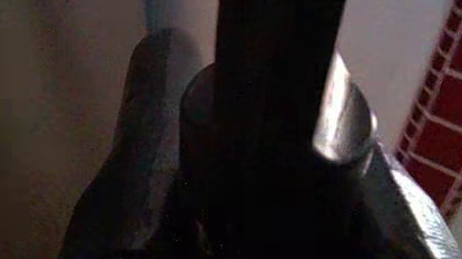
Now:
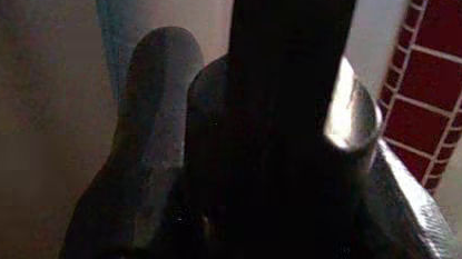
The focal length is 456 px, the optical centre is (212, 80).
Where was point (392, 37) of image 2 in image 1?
[426, 61]
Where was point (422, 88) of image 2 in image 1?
[452, 110]
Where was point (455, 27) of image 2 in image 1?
out of view
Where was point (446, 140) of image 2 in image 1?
out of view
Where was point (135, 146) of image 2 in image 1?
on the gripper
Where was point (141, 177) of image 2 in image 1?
on the gripper
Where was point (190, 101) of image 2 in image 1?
on the gripper
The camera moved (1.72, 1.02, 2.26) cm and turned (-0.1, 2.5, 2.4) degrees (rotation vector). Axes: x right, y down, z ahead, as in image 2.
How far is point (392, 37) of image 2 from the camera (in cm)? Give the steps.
In image 1: (426, 61)
Lens distortion: small
With the camera's turn undone = (426, 61) rotated by (0.1, -2.5, -2.4) degrees = (401, 52)
Disparity in y = 52 - 37 = 15 px
Pixels from centre = 52 - 80 = -28 px
Depth = (focal length * move down - pixels from centre * move ahead) / disparity = (456 * 1.02 - (-28) * 2.26) / 15 = (465.12 - (-63.28)) / 15 = 528.4 / 15 = 35.2 cm
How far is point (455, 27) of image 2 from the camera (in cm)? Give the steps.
In image 1: out of view, so can't triangulate
Depth by eye ~ 32.5 cm
